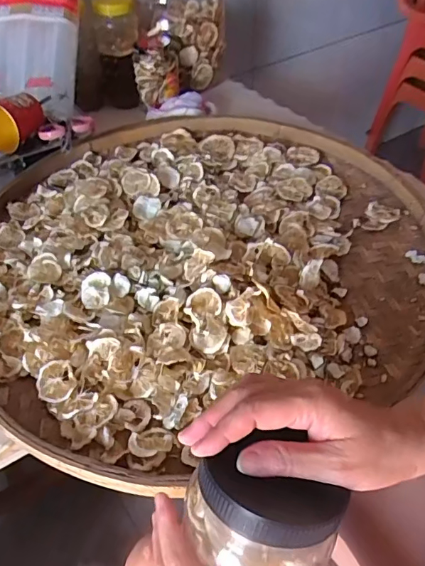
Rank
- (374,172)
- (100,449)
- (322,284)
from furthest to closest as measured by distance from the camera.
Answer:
(374,172)
(322,284)
(100,449)

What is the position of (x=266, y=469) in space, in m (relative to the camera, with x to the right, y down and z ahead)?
(0.031, 0.110, 0.260)

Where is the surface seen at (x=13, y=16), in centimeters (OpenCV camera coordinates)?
(-33.5, -43.6, 85.6)

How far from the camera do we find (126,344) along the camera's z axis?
1.699ft

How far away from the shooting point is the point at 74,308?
56.1 cm

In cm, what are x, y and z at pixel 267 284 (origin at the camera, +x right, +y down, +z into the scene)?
(6.5, 0.6, 56.7)

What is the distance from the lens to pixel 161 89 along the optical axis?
3.128 feet

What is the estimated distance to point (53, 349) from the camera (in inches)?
19.91

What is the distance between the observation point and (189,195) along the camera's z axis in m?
0.744

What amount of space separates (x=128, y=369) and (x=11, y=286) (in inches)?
8.82

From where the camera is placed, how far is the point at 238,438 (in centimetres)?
26.9

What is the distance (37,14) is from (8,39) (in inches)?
2.94

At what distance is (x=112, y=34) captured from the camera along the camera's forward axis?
951 millimetres

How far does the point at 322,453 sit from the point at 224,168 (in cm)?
62.0

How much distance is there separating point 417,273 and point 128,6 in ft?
2.387

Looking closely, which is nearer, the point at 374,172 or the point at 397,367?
the point at 397,367

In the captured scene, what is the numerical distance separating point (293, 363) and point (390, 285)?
199 millimetres

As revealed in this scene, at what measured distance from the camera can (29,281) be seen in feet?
1.969

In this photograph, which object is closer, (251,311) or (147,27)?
(251,311)

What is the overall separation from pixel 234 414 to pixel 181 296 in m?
0.299

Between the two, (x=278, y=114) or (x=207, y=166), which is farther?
(x=278, y=114)

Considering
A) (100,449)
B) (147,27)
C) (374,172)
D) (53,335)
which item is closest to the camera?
(100,449)

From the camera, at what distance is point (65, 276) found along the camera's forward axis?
60.6 centimetres
